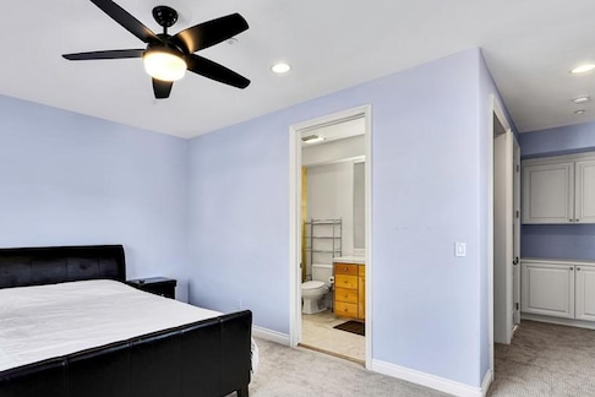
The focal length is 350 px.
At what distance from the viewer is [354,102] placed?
11.1 ft

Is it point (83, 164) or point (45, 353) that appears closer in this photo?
point (45, 353)

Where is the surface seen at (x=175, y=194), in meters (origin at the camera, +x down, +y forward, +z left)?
(-0.06, 4.82, 1.75)

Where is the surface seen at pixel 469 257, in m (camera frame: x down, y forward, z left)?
(0.45, 2.73, -1.26)

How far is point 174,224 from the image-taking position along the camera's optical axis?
4772 mm

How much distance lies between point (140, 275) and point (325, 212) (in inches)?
120

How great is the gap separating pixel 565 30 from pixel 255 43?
6.75 ft

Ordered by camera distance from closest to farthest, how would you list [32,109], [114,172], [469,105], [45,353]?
[45,353], [469,105], [32,109], [114,172]

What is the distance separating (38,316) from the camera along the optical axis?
2374 mm

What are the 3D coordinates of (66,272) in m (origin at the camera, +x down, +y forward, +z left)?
(0.78, 3.43, 2.45)

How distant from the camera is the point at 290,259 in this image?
12.3 ft

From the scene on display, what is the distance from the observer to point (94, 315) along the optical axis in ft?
8.07

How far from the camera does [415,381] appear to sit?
2.89 meters

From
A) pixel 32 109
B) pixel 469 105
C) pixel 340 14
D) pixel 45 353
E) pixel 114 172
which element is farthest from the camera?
pixel 114 172

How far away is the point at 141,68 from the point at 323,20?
5.11 ft

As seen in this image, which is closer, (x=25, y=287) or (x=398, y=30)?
(x=398, y=30)

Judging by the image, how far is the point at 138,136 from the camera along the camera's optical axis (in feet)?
14.4

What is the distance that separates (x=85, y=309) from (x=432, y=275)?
281cm

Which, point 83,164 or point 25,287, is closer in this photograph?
point 25,287

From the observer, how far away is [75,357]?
1.59 m

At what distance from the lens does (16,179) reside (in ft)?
10.7

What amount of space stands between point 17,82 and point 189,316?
2641 millimetres

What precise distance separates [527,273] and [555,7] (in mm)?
3925
